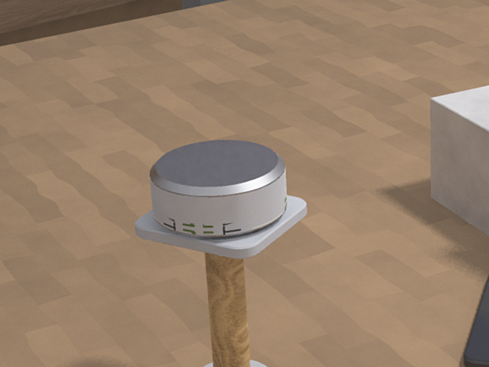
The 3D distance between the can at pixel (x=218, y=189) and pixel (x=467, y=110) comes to 14 inches.
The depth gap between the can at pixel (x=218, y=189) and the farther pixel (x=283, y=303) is 8 inches.
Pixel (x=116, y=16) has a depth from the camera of 165 inches.
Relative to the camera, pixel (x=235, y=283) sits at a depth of 36 inches.
